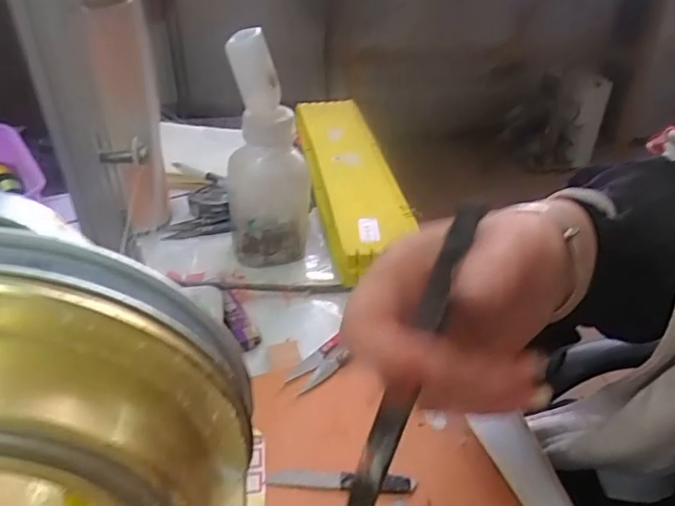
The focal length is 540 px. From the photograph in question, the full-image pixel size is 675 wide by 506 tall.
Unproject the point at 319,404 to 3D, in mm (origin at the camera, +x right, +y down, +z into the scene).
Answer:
(-11, 94, 337)

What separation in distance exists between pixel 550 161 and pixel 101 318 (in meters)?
2.150

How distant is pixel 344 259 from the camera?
423 millimetres

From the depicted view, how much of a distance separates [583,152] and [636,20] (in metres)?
0.473

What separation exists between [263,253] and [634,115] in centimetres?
202.8

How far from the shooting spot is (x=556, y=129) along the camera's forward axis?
6.772ft

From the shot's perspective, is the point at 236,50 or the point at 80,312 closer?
the point at 80,312

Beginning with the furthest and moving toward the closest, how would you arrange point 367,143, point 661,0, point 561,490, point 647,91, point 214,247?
point 647,91 > point 661,0 > point 367,143 > point 214,247 > point 561,490

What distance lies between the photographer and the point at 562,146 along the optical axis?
81.09 inches

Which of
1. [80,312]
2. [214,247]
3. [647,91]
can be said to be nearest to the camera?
[80,312]

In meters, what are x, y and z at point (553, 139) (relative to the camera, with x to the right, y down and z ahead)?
(0.820, -0.433, 2.068)

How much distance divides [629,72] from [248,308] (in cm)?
202.3

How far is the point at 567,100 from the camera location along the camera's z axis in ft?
6.623

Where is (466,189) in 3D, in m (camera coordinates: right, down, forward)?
(0.482, -0.237, 2.033)

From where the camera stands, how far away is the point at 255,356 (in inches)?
14.69

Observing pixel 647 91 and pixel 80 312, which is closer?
pixel 80 312

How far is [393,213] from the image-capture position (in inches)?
18.98

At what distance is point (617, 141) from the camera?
205.9cm

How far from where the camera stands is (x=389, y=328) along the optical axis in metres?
0.203

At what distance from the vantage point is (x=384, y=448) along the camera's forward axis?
0.642ft

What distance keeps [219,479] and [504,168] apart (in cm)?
211.0

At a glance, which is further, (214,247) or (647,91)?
(647,91)

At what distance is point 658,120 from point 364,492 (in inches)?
89.29
